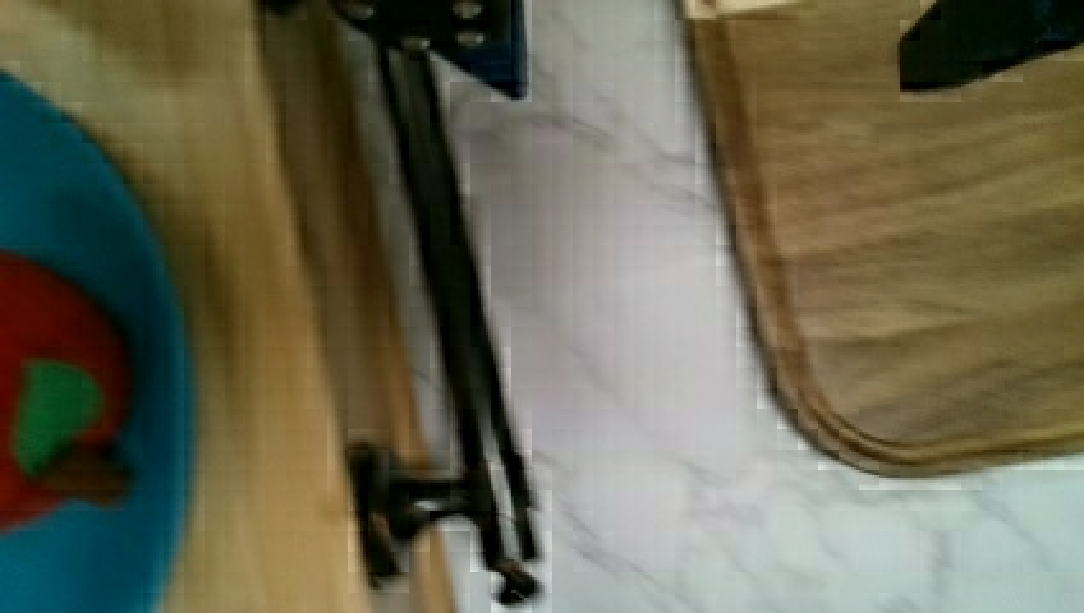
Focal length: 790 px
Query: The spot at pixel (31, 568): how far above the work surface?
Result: Its height is 0.135 m.
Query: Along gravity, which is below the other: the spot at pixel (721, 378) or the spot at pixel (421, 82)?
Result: It's the spot at pixel (721, 378).
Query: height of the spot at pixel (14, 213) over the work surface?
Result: It's 0.128 m up.
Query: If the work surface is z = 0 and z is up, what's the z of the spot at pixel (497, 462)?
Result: Its height is 0.090 m.
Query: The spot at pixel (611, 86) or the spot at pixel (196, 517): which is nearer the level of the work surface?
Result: The spot at pixel (611, 86) is lower.
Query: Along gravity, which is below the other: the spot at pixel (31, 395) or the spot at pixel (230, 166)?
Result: It's the spot at pixel (230, 166).
